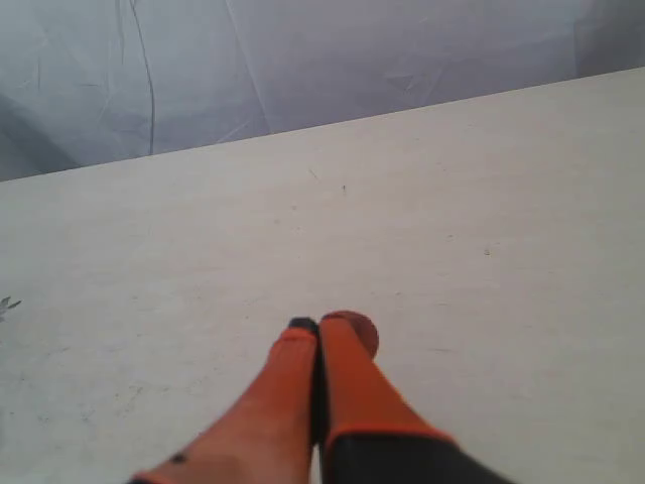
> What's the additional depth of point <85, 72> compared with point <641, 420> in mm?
About 551 mm.
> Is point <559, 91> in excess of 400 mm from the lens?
Yes.
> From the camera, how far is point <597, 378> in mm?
About 290 mm.
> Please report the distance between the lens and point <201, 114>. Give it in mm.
About 835 mm.
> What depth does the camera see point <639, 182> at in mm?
About 425 mm.
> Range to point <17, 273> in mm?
About 543 mm.
